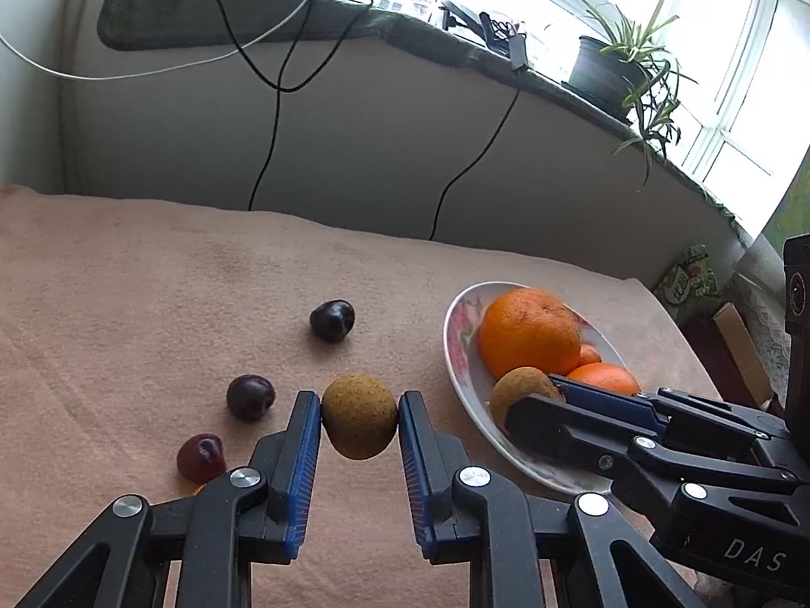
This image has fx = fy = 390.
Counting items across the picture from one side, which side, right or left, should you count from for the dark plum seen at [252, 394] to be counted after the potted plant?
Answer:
right
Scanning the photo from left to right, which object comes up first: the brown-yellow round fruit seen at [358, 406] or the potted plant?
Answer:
the brown-yellow round fruit
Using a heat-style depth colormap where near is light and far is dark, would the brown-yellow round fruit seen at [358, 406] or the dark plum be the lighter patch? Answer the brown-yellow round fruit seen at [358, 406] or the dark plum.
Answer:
the brown-yellow round fruit
